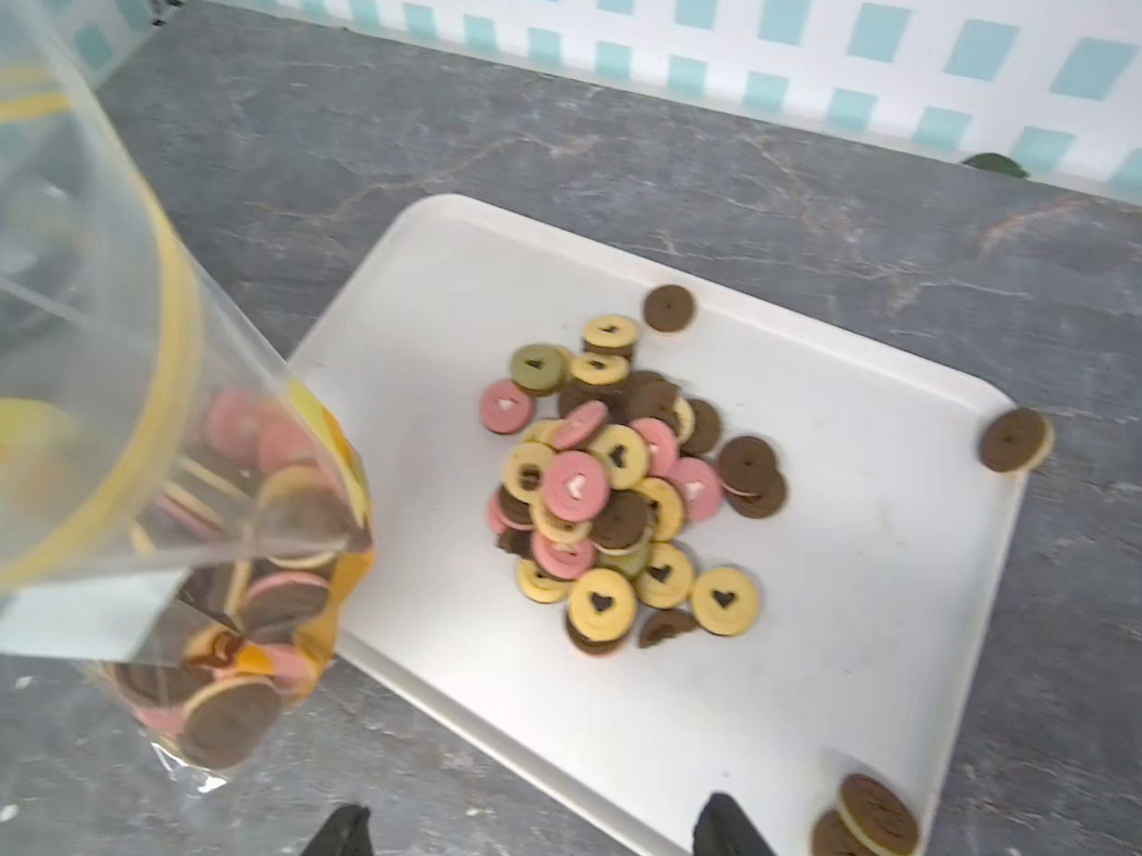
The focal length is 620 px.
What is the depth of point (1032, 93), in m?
0.40
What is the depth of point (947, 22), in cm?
38.9
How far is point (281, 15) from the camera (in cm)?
59.3
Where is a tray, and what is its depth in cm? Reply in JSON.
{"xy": [750, 716], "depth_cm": 28.0}
